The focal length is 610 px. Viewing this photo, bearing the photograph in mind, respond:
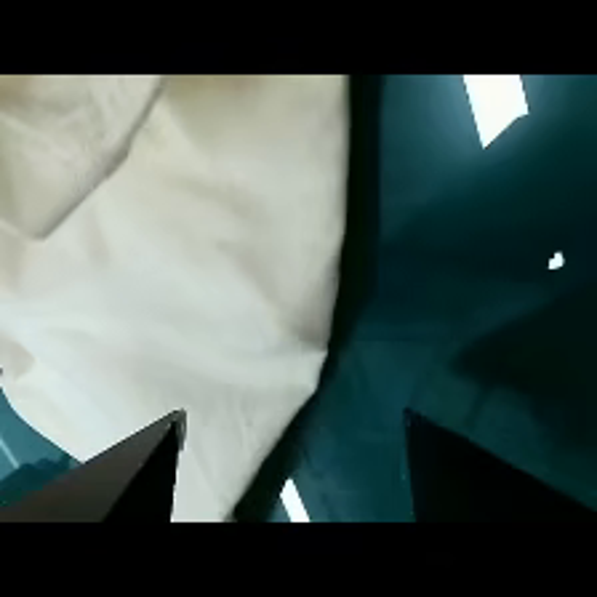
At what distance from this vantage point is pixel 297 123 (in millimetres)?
150

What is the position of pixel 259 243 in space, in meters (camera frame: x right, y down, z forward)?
(0.000, -0.025, 0.176)

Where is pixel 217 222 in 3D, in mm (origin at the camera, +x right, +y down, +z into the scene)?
(-13, -32, 181)

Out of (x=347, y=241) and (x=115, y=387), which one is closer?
(x=347, y=241)

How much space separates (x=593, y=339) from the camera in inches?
5.49

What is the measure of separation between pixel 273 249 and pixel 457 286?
2.04 inches

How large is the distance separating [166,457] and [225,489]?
0.346 ft

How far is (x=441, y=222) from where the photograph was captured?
5.83 inches

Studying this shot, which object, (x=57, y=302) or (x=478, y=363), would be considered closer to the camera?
(x=478, y=363)

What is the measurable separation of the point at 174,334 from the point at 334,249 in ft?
0.26

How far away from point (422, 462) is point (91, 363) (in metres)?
0.16

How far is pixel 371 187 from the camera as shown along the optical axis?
15.5cm

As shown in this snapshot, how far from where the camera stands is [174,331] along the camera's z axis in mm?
217

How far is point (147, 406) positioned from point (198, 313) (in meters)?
0.07

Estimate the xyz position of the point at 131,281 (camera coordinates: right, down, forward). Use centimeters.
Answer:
(-4.6, -1.8, 22.0)

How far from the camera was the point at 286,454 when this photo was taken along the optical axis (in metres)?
0.23

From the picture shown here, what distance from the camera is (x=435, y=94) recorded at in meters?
0.14

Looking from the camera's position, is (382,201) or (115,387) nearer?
(382,201)

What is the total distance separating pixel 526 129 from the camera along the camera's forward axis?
12.8 centimetres

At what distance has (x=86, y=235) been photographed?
0.752 feet

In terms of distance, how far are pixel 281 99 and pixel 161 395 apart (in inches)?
5.31
